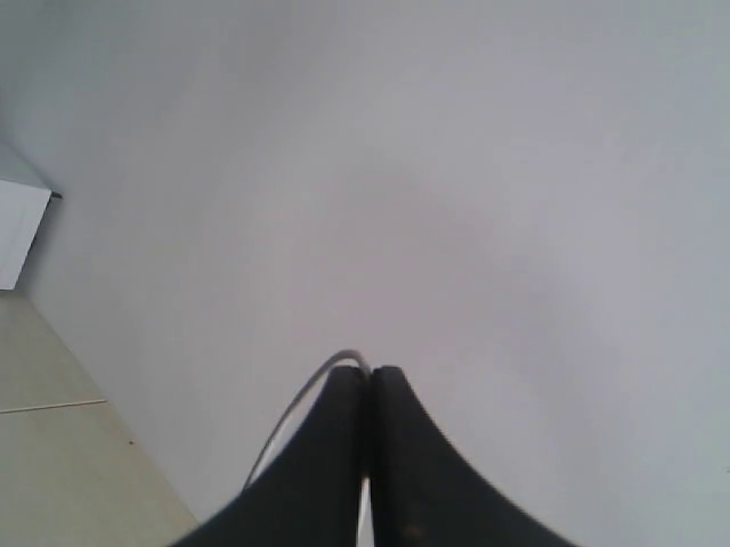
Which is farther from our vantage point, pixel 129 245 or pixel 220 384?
pixel 129 245

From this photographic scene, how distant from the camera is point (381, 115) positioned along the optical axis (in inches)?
30.32

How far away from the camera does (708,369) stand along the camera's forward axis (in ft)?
1.735

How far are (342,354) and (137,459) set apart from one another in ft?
1.504

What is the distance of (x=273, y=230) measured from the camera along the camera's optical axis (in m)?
0.869

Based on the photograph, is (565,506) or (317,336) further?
(317,336)

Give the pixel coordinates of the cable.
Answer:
(294, 402)

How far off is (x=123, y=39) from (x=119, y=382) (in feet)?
2.238

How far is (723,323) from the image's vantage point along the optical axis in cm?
52.5

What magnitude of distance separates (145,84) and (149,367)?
0.538 metres

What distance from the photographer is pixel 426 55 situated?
29.04 inches

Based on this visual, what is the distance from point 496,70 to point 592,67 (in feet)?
0.362

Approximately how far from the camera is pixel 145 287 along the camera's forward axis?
40.99 inches

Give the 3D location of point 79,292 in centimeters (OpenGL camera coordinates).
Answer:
(-58.2, -8.5, -116.4)

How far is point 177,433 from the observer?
0.949 metres

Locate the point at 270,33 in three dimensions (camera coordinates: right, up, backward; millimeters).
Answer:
(-148, 350, -908)

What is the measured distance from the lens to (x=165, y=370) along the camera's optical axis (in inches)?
38.71

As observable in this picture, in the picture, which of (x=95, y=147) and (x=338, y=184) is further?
(x=95, y=147)
